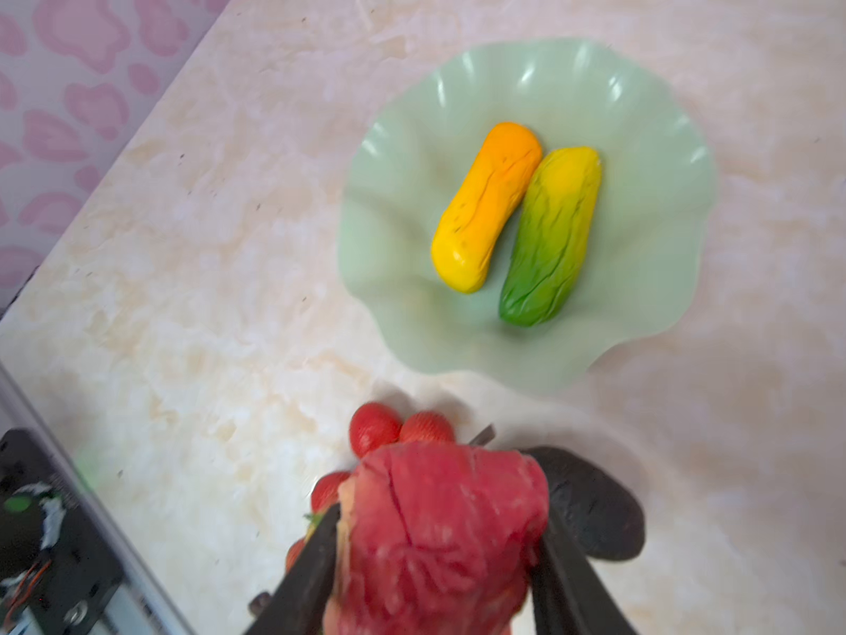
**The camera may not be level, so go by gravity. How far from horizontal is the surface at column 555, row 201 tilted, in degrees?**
11 deg

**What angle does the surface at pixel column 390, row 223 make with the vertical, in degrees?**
31 deg

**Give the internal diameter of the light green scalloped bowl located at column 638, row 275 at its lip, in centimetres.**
21 cm

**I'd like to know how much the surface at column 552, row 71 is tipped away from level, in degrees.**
48 deg

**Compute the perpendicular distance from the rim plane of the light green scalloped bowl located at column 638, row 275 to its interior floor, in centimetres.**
6 cm

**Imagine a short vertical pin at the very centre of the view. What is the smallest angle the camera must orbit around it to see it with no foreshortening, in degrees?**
68 deg

